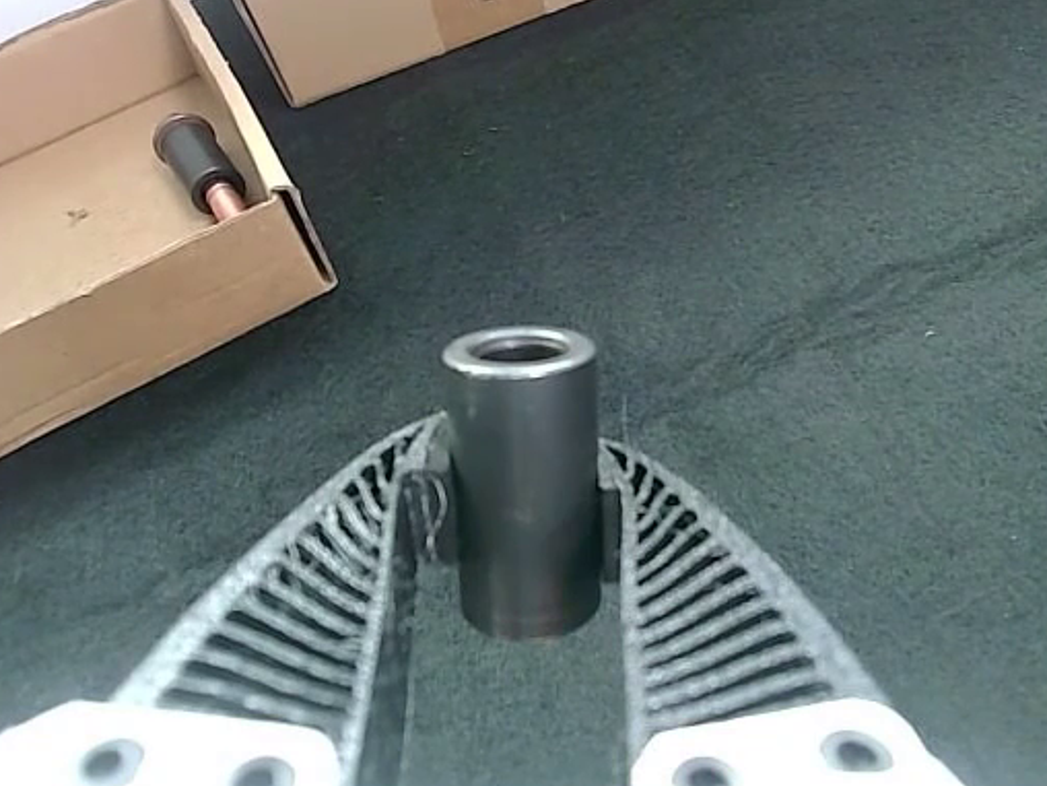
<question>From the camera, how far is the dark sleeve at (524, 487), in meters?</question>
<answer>0.119 m</answer>
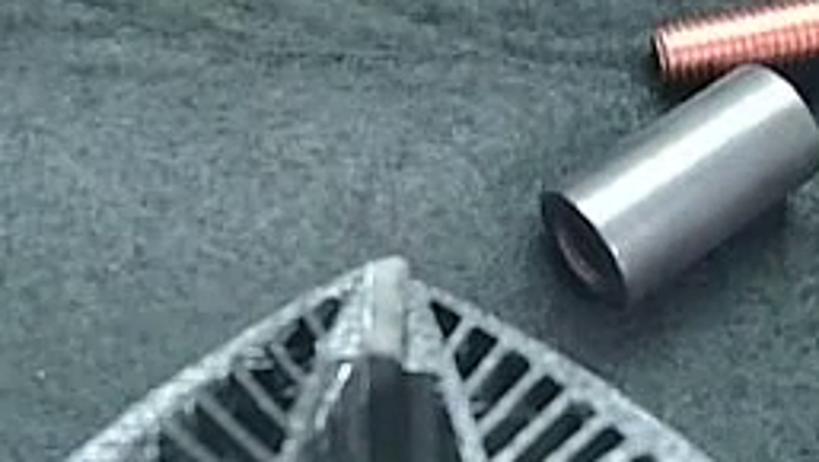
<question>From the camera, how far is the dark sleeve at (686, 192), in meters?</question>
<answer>0.176 m</answer>
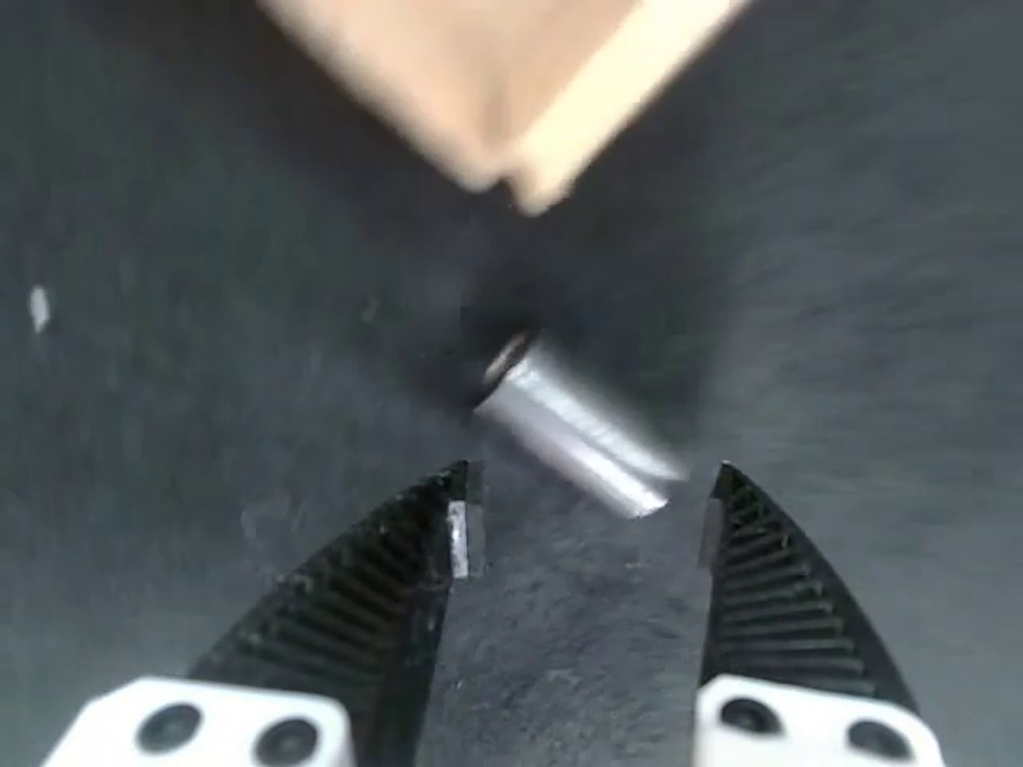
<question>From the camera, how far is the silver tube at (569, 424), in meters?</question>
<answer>0.129 m</answer>
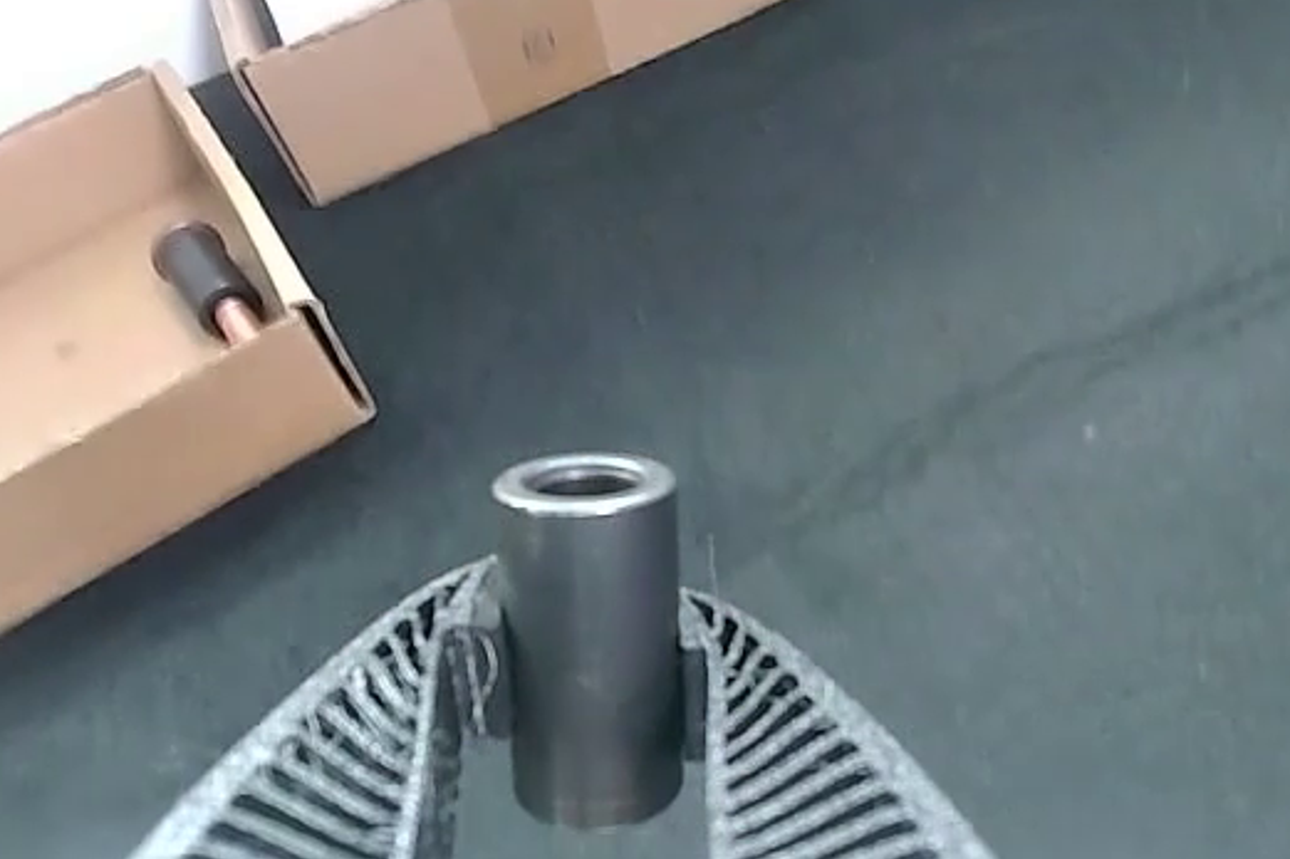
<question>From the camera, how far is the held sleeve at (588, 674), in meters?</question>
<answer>0.120 m</answer>
